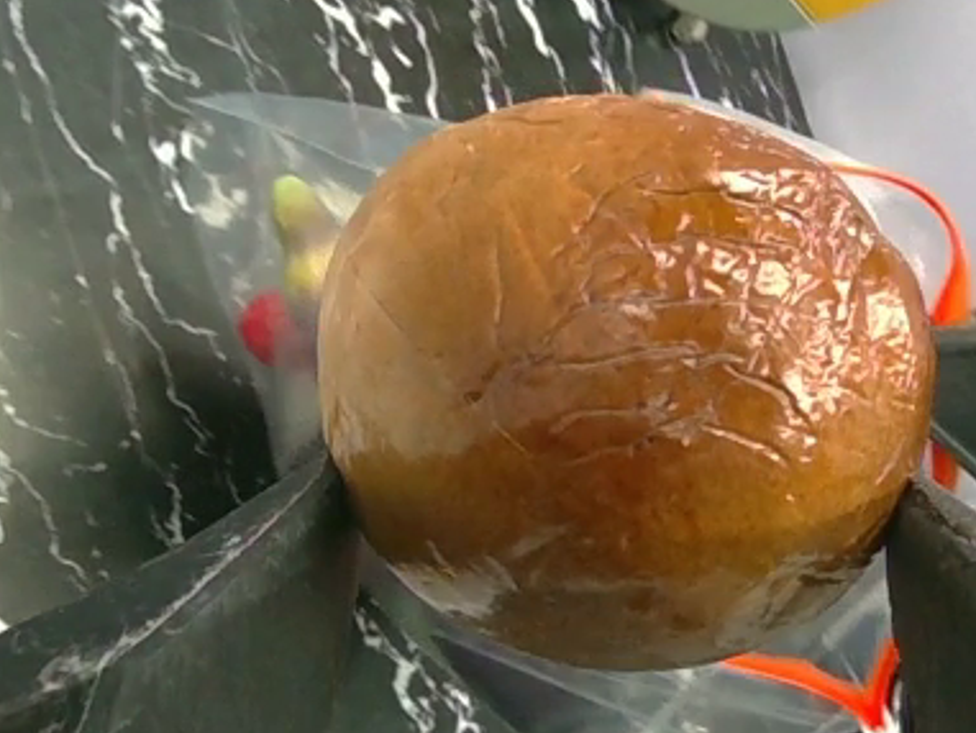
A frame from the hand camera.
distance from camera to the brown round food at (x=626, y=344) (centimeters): 11.1
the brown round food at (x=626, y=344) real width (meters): 0.071
